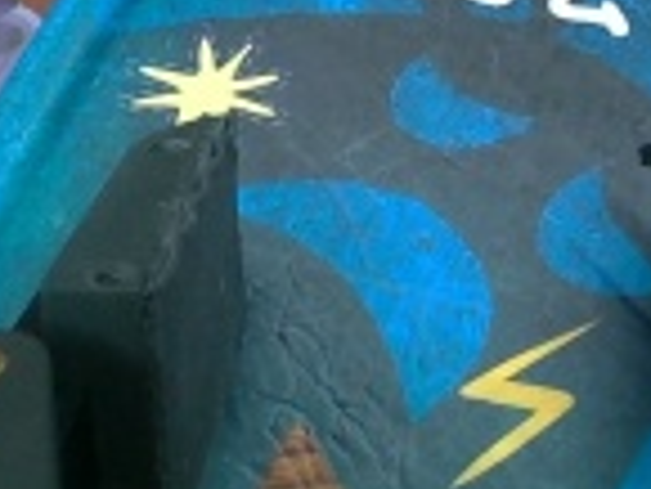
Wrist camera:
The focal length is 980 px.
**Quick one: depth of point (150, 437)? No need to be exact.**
7 cm

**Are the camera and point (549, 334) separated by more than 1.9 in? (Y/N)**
Y

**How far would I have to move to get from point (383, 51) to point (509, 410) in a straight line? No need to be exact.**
5 cm

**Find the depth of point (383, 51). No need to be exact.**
12 cm

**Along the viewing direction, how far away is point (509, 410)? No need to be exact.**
10 cm

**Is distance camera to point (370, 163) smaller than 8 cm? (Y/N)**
N

